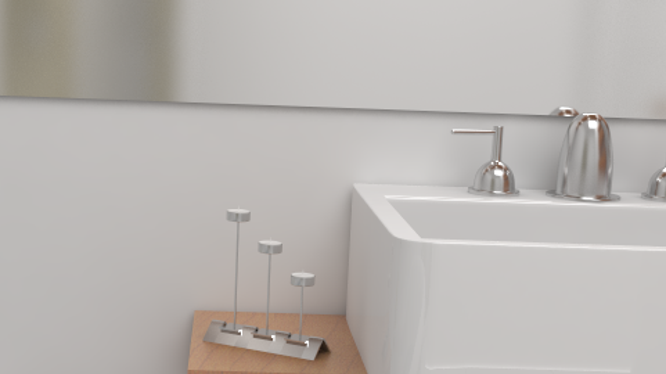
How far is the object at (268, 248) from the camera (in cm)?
176.0
